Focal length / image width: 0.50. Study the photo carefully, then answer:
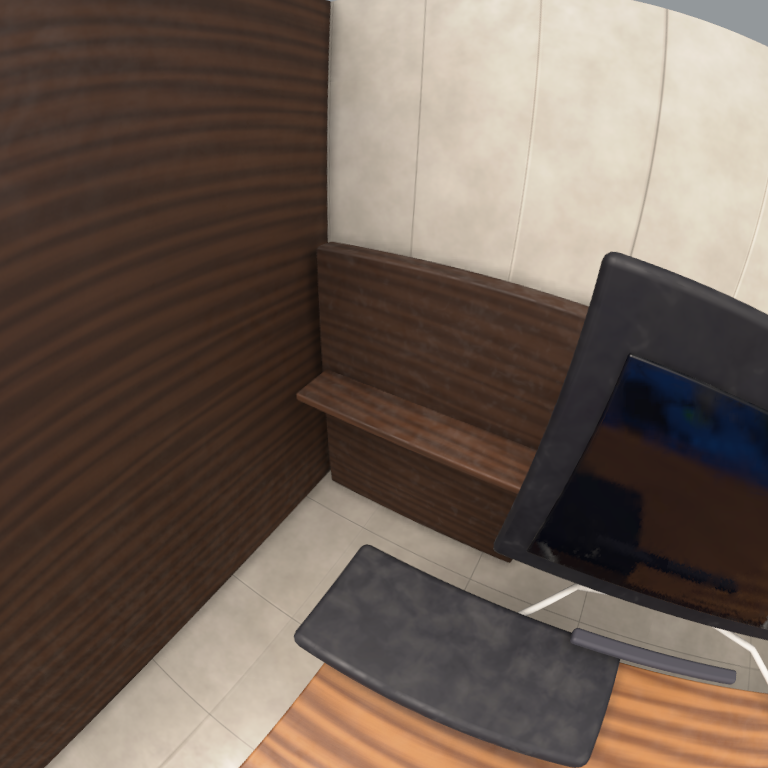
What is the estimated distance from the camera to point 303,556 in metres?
1.45

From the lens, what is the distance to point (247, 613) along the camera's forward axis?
4.000 ft

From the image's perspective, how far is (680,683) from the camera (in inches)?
16.90

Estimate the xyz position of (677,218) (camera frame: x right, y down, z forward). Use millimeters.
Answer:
(688, -388, 664)

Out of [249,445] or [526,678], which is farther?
[249,445]

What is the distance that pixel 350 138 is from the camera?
0.98 m

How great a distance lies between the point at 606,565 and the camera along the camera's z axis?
21.04 inches

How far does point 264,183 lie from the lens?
0.89 m

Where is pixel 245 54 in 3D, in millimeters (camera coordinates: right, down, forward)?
(-330, -784, 641)

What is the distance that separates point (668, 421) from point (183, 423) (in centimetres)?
104.4

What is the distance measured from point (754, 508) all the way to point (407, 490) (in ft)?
4.16

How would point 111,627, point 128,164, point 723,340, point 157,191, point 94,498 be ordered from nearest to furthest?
point 723,340 → point 128,164 → point 157,191 → point 94,498 → point 111,627

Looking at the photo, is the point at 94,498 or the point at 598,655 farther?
the point at 94,498

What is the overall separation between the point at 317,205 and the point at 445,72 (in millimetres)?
562

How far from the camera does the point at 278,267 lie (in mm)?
1069

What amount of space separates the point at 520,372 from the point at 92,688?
1.72 m

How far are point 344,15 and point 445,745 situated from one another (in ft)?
5.53

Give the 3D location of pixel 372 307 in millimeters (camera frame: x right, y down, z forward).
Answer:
(-34, -227, 1132)

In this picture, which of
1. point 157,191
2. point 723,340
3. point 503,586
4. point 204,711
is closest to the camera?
point 723,340

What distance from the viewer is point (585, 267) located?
85.7cm

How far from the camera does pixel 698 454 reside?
36.6 centimetres

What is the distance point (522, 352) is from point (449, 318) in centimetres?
21.5

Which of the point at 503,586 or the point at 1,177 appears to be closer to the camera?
the point at 1,177
